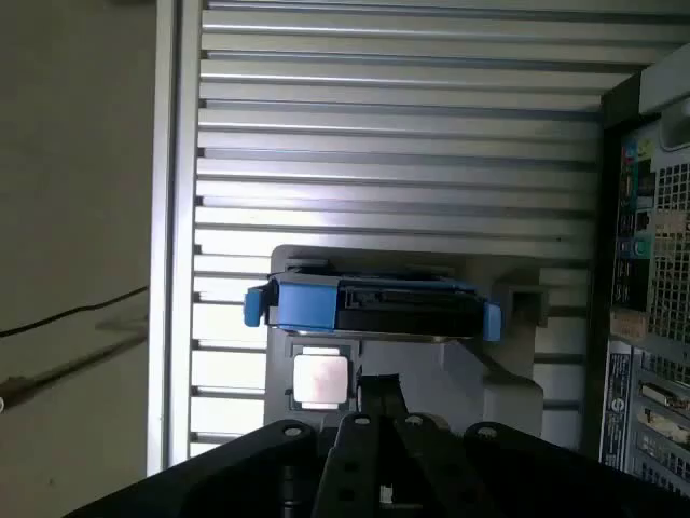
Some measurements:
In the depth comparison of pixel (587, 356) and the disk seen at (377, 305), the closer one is the disk seen at (377, 305).
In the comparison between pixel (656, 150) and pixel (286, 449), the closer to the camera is pixel (286, 449).
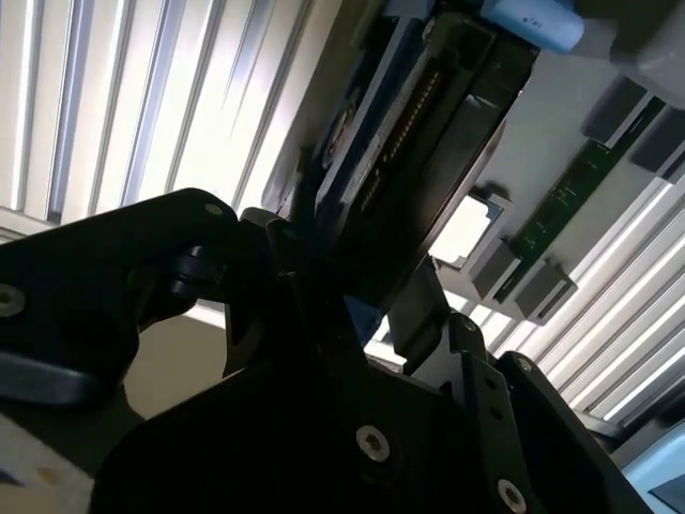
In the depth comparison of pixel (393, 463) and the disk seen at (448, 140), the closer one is pixel (393, 463).
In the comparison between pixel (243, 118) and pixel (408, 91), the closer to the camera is pixel (408, 91).
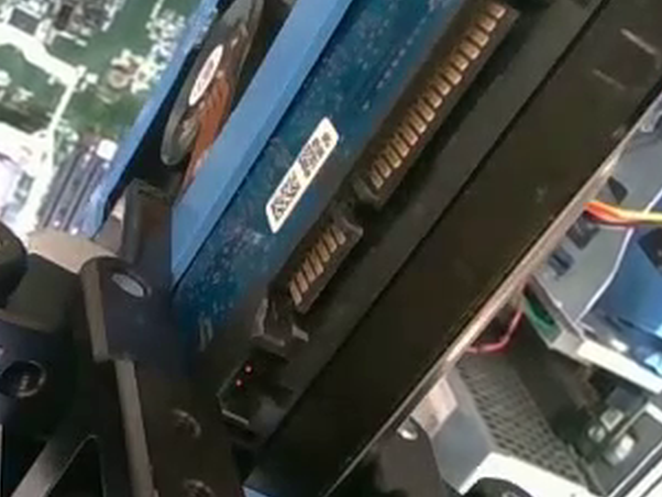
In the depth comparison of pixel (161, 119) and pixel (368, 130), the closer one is pixel (368, 130).
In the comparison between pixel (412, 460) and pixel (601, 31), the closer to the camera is pixel (601, 31).
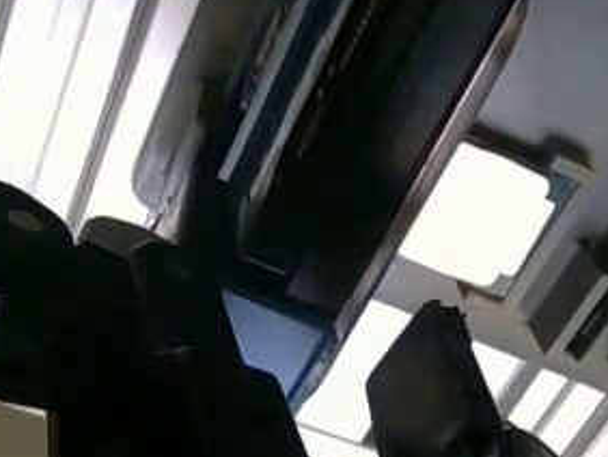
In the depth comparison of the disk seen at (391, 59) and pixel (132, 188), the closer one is the disk seen at (391, 59).
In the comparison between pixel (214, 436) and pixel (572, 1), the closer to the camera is pixel (214, 436).
